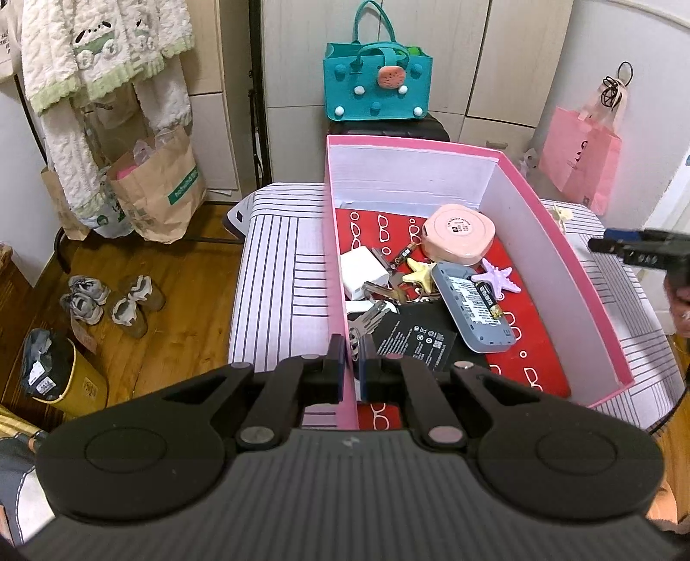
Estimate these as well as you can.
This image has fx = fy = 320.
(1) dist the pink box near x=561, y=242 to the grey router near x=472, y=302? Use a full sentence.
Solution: Going straight from the pink box near x=561, y=242 to the grey router near x=472, y=302 covers 101 millimeters.
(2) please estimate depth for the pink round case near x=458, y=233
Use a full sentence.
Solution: Seen from the camera, the pink round case near x=458, y=233 lies at a depth of 321 millimeters.
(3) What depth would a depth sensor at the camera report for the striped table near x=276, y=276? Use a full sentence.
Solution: The striped table near x=276, y=276 has a depth from the camera of 320 millimeters.
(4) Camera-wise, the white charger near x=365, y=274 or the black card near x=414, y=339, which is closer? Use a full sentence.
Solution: In this photo, of the white charger near x=365, y=274 and the black card near x=414, y=339, the one closer to the camera is the black card.
